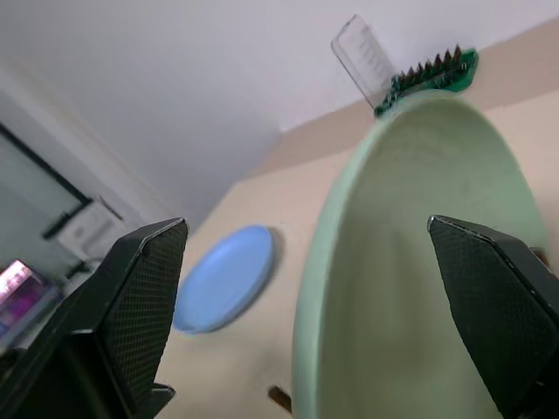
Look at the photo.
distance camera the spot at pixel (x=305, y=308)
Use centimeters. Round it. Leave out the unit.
8
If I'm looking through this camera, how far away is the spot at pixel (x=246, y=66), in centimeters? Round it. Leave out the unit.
81
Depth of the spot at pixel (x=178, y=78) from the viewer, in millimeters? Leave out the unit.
941
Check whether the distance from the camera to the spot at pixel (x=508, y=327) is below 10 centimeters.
yes
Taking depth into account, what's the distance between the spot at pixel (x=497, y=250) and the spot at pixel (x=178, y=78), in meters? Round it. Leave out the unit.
1.00
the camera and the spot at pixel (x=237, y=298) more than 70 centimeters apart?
no
